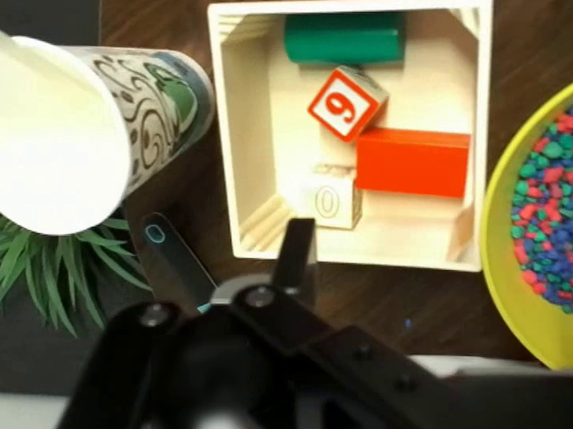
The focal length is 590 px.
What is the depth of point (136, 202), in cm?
39.3
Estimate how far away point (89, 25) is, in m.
1.03
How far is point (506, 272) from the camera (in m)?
0.30
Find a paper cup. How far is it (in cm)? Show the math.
Position in the image: (64, 137)
Edge pixels: (69, 233), (87, 46)
Span in pixels = sqrt((87 - 69)^2 + (233 - 46)^2) = 188 px
Actual span: about 8.5 cm
Distance = focal length * actual span / span in pixels = 590 * 8.5 / 188 = 26.7 cm
